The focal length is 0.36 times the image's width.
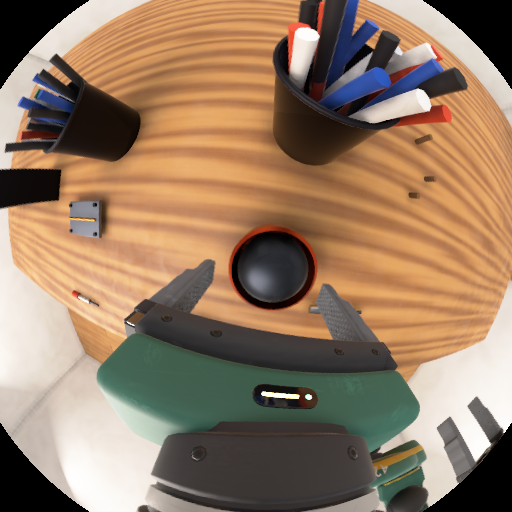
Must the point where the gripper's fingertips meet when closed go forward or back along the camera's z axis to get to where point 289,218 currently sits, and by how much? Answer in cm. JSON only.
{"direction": "forward", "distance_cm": 5.8}

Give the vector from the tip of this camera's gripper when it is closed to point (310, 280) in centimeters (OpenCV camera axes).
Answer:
(5.2, 0.1, 2.3)

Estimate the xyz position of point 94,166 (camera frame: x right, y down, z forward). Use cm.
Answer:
(-31.9, -17.7, 23.2)

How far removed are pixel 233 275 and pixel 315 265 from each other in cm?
9.3

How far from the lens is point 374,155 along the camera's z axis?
20.7cm

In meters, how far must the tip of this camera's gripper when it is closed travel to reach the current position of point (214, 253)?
0.110

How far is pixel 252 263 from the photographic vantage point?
0.187 meters

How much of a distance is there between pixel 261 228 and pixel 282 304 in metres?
0.095

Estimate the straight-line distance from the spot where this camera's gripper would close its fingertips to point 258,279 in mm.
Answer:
10

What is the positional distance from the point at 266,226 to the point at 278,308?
0.315 feet

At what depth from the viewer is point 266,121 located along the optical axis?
20.8 cm

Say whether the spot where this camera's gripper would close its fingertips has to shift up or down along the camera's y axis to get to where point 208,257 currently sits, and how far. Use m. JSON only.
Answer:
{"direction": "up", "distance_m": 0.025}

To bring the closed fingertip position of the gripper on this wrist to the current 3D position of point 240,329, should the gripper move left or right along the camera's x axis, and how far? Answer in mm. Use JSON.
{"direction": "left", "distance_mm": 18}

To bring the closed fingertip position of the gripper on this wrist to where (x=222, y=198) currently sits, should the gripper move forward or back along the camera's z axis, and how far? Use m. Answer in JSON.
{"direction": "forward", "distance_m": 0.057}

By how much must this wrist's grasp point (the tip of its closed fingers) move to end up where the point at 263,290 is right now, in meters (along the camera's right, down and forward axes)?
(-0.004, 0.008, 0.006)

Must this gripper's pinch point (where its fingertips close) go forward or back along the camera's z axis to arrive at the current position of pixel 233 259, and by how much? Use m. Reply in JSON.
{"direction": "forward", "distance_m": 0.020}

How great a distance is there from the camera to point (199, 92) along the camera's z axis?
0.197m

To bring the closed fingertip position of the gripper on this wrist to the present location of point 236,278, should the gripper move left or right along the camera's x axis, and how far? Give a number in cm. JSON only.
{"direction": "left", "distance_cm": 3.5}

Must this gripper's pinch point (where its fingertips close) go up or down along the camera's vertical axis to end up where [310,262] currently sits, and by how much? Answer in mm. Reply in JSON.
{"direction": "up", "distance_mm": 20}

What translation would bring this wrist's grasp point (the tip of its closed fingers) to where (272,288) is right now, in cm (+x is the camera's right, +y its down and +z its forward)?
(0.5, 0.6, 0.5)
